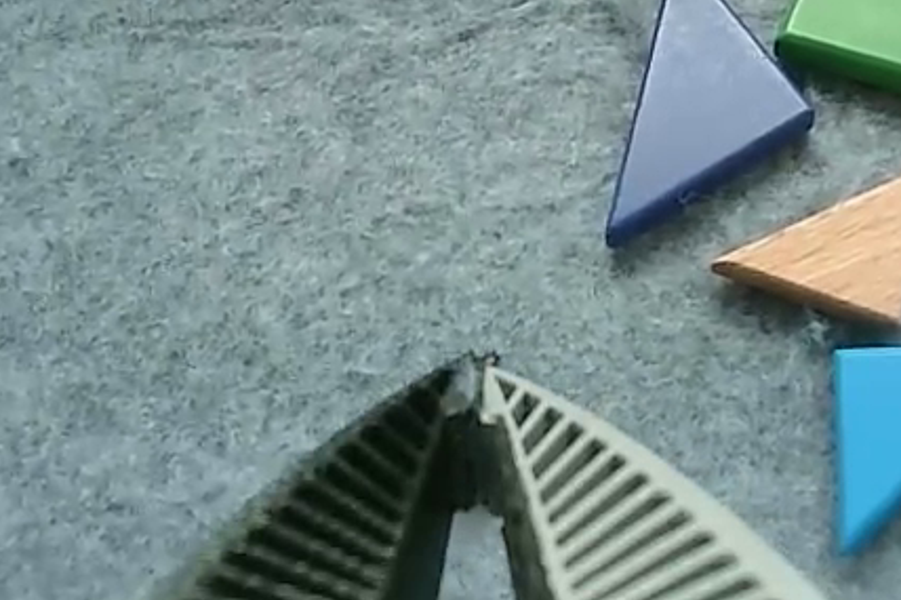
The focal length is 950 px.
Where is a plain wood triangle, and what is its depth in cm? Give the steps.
Location: (849, 264)
Edge pixels: (832, 209), (882, 322)
Apparent size = √((882 − 832)² + (322 − 209)²) = 124 px
Real size ≈ 2.2 cm
Distance = focal length × real size / apparent size = 950 × 2.2 / 124 = 16.9 cm
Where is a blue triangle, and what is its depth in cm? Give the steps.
Location: (716, 106)
Edge pixels: (638, 96), (801, 136)
Apparent size = √((801 − 638)² + (136 − 96)²) = 168 px
Real size ≈ 3.2 cm
Distance = focal length × real size / apparent size = 950 × 3.2 / 168 = 18.1 cm
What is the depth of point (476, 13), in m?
0.210
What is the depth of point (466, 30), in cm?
21.0
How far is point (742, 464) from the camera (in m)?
0.168
